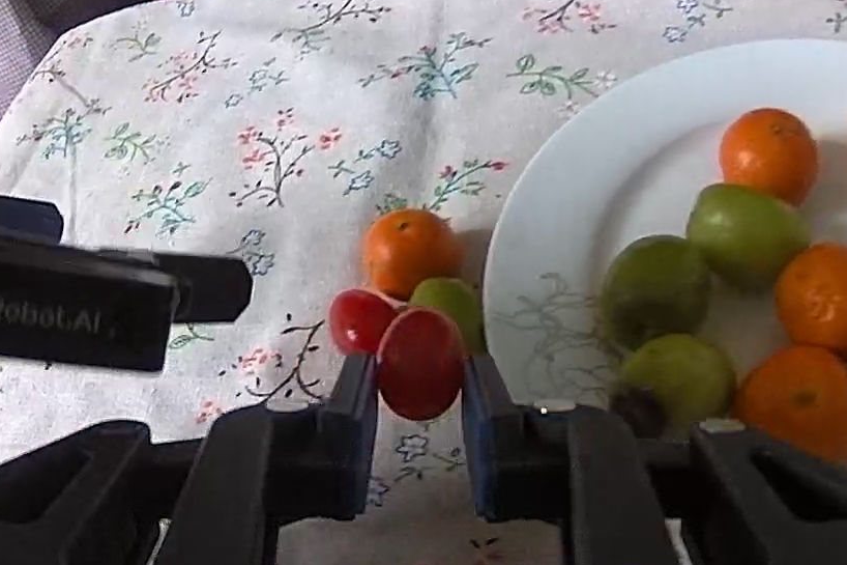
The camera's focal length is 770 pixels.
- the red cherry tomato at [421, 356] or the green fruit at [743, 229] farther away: the green fruit
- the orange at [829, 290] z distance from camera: 17.2 cm
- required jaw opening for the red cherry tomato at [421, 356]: 1.5 cm
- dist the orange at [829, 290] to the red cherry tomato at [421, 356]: 11.0 cm
